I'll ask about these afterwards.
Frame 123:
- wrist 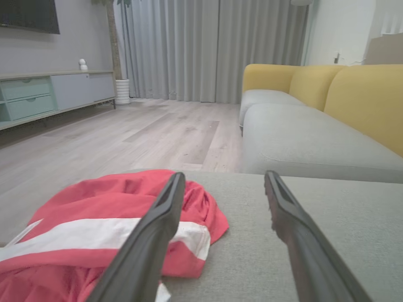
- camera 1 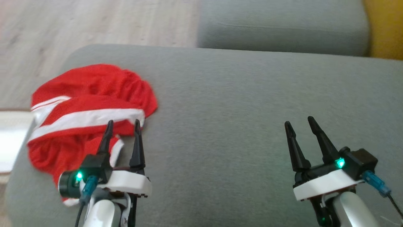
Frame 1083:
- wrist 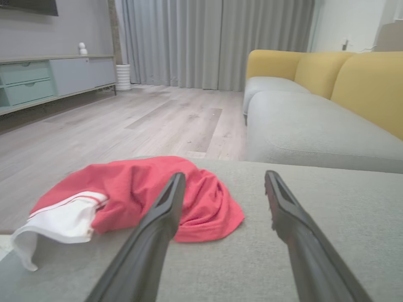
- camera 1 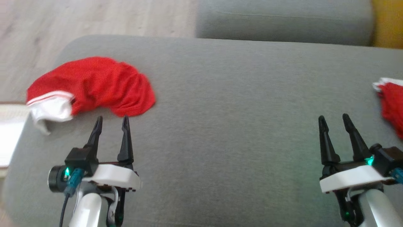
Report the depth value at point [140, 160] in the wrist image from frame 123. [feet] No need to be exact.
The distance between the lens and point [140, 160] in the wrist image from frame 123 is 5 feet.

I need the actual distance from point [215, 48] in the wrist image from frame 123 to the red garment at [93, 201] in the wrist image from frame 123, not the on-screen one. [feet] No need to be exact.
A string stretched from point [215, 48] in the wrist image from frame 123 to the red garment at [93, 201] in the wrist image from frame 123 would measure 12 feet.

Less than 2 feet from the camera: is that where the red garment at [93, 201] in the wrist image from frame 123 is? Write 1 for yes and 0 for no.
1

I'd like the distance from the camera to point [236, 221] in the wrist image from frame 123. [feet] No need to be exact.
From the lens, point [236, 221] in the wrist image from frame 123 is about 1 foot away.

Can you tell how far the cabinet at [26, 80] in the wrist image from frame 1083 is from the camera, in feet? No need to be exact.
The range from the camera to the cabinet at [26, 80] in the wrist image from frame 1083 is 6 feet.

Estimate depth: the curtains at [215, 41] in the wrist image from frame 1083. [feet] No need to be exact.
Measured from the camera, the curtains at [215, 41] in the wrist image from frame 1083 is 11 feet away.

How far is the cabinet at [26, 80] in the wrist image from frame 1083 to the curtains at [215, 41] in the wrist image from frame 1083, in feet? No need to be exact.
Between the cabinet at [26, 80] in the wrist image from frame 1083 and the curtains at [215, 41] in the wrist image from frame 1083, the distance is 9 feet.

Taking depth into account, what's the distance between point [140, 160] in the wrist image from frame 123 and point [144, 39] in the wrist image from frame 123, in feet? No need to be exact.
The direct distance between point [140, 160] in the wrist image from frame 123 and point [144, 39] in the wrist image from frame 123 works out to 10 feet.

